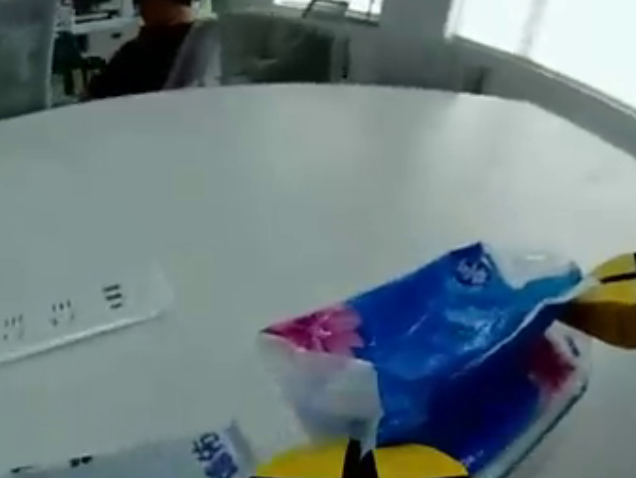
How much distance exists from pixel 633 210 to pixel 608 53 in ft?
5.431

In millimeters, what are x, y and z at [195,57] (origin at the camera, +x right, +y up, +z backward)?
(-448, 627, -1267)

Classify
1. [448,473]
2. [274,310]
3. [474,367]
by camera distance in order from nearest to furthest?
1. [448,473]
2. [474,367]
3. [274,310]

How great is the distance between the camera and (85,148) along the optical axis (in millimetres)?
504

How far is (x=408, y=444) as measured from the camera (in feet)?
0.334

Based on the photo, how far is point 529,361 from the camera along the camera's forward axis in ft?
0.444

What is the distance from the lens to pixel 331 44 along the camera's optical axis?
1188 mm

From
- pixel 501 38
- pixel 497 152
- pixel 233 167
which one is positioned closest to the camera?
pixel 233 167

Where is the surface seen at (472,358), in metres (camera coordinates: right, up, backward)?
(0.049, -0.039, -0.119)

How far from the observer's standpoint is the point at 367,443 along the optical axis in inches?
4.02

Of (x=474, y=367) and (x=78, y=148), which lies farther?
(x=78, y=148)

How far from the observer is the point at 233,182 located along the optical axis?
44.9cm

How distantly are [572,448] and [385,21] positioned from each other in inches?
130.05

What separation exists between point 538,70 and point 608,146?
1.258 m

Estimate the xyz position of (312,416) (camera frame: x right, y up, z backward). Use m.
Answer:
(-0.003, -0.052, -0.111)

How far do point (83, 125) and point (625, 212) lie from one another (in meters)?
0.931

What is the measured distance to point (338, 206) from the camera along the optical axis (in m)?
0.423

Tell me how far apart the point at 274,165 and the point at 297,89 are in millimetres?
419

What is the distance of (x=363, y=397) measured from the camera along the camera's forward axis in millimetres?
107

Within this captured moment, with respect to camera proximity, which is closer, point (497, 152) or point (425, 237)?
point (425, 237)

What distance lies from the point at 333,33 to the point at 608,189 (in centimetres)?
94.8

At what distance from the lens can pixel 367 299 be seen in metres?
0.150

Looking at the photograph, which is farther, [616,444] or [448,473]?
[616,444]
